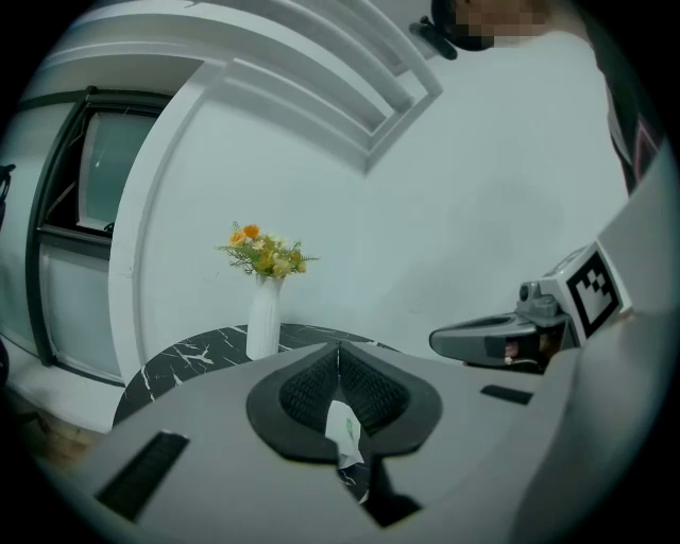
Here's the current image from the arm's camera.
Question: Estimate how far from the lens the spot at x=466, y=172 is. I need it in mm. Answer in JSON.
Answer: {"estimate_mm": 462}

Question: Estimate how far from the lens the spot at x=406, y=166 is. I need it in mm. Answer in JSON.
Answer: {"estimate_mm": 695}

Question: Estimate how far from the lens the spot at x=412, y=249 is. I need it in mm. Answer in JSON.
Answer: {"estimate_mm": 632}

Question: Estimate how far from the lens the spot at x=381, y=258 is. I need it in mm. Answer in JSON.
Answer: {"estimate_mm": 753}

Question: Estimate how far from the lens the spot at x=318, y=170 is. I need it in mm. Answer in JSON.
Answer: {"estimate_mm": 735}

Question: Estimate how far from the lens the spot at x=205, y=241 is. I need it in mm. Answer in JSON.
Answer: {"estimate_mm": 486}

